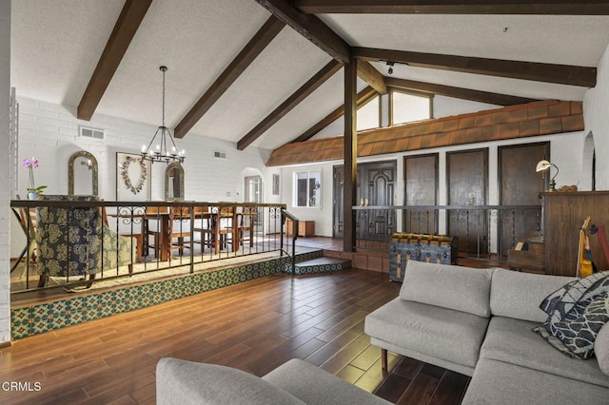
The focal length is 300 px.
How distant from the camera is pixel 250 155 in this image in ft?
29.3

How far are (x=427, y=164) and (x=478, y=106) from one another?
5.09 ft

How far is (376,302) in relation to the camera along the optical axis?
3617 millimetres

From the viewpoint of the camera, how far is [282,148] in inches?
366

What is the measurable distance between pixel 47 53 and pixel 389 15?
4.99m

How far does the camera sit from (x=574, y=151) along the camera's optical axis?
5.01 m

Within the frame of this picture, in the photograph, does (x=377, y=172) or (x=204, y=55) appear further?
(x=377, y=172)

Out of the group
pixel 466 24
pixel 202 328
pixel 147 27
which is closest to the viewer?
pixel 202 328

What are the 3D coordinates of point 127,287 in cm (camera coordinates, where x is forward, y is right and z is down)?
(329, -193, 93)

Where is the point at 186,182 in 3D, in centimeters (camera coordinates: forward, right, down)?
(737, -289, -50)

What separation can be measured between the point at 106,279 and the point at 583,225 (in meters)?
4.44

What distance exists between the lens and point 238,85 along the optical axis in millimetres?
6348

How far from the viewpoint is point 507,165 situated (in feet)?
18.4

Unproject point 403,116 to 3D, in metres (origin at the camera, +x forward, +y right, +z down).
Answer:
(7.31, 2.41, -2.09)

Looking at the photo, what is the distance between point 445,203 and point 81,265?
6163 mm

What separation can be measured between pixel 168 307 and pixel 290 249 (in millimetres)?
2852

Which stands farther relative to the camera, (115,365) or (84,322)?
(84,322)

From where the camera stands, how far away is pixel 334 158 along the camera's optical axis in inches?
297

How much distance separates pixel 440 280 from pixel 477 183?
4.38m

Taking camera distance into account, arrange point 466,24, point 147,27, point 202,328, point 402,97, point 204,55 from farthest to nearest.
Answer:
point 402,97
point 204,55
point 147,27
point 466,24
point 202,328

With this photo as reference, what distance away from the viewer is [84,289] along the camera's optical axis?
3164 millimetres

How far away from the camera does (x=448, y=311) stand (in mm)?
2189

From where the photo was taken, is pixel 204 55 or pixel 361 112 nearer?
pixel 204 55
